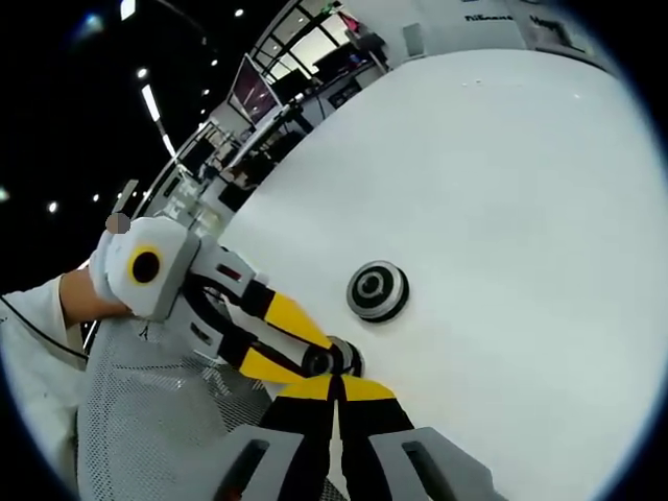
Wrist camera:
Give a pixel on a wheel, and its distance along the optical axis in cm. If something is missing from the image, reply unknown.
(339, 358), 13 cm
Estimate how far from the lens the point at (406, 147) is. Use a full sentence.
Measured from the camera, the point at (406, 147) is 24 cm away.
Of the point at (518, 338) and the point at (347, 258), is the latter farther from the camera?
yes
